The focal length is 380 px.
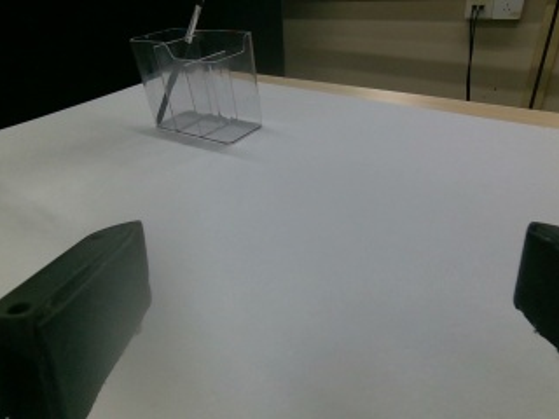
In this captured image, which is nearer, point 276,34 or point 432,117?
point 432,117

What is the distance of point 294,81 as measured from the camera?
0.641 m

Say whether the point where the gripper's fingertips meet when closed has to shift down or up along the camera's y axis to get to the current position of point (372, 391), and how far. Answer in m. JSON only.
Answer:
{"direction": "down", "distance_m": 0.071}

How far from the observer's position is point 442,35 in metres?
1.321

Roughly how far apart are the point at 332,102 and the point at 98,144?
0.922ft

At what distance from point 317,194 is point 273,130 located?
0.146 m

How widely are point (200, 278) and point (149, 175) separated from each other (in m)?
0.162

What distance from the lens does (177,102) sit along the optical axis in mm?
410

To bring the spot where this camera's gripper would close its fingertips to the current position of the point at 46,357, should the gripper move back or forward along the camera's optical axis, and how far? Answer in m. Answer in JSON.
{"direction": "back", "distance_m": 0.062}

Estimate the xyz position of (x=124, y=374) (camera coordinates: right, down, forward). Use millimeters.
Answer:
(-75, 80, 186)

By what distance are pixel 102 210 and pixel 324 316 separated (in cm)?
21.2

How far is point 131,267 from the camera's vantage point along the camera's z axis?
7.0 centimetres

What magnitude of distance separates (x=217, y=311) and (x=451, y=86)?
1456mm

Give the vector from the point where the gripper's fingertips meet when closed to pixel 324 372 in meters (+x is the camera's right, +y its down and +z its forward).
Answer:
(0.007, 0.067, 0.062)

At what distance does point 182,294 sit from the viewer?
227 mm

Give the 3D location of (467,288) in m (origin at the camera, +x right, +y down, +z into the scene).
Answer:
(0.104, 0.044, 0.204)

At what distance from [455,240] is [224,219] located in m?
0.162

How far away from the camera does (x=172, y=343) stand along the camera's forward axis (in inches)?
7.81

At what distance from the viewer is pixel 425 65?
1408 millimetres

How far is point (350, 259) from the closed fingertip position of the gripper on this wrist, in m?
0.129

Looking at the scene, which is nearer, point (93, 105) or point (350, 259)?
point (350, 259)

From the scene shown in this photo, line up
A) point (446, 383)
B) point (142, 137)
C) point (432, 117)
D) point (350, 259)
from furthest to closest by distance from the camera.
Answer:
point (142, 137)
point (432, 117)
point (350, 259)
point (446, 383)

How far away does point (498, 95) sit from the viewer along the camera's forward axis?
1.313 meters

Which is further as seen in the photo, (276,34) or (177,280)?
(276,34)

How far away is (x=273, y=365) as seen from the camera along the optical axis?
0.180m

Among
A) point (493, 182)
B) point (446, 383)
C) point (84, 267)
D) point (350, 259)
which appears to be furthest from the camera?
point (493, 182)

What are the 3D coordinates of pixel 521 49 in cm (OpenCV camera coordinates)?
(80.0, -52.8, 120.8)
